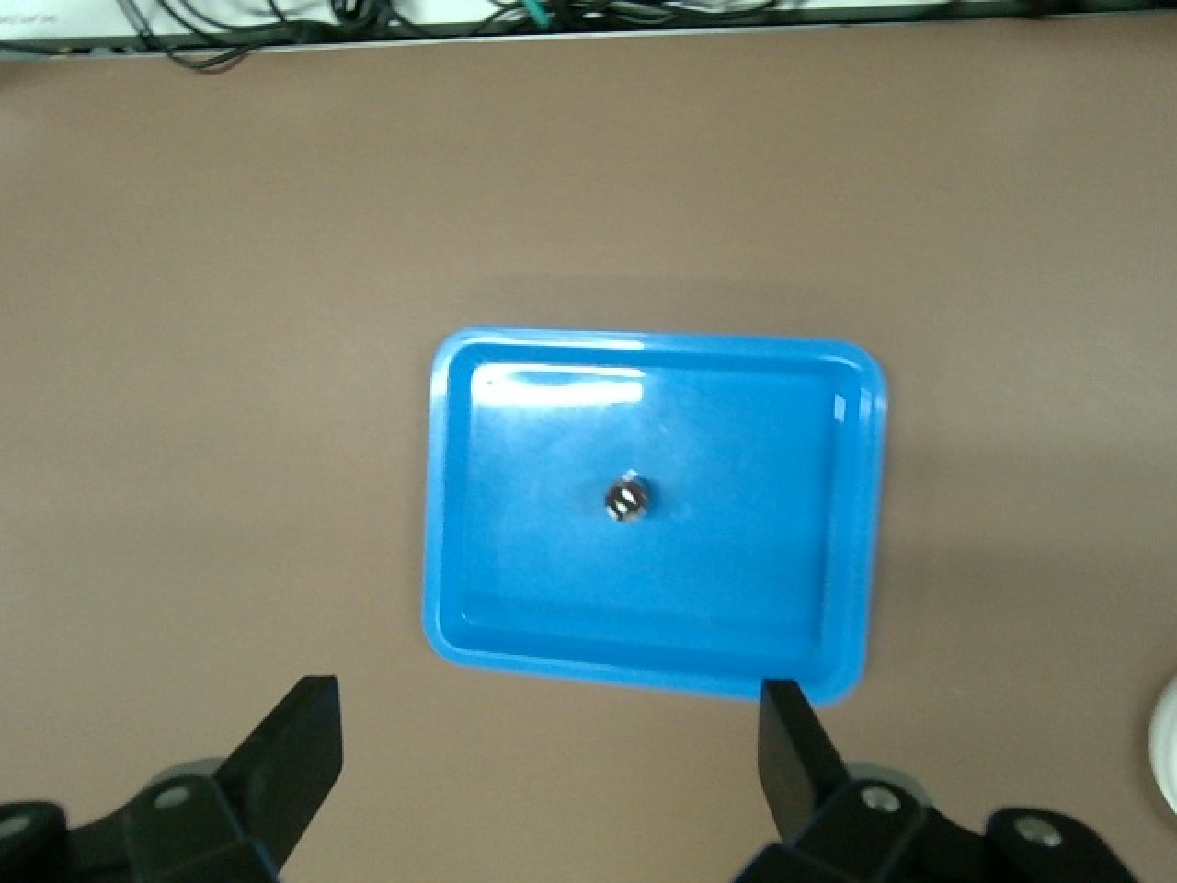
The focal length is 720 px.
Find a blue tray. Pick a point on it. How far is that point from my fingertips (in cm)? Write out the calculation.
Where the fingertips would meet: at (549, 719), depth ≈ 16.4 cm
Blue tray: at (718, 587), depth ≈ 55.1 cm
Ahead = object depth − fingertip depth = 55.1 − 16.4 = 38.7 cm
Right of the fingertips ≈ 10.6 cm
Down from the fingertips ≈ 4.5 cm
Total distance = √(ahead² + right² + down²) = √(38.7² + 10.6² + 4.5²) = 40.4 cm
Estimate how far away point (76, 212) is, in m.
0.62
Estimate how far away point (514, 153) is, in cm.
55.6
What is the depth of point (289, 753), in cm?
12.6
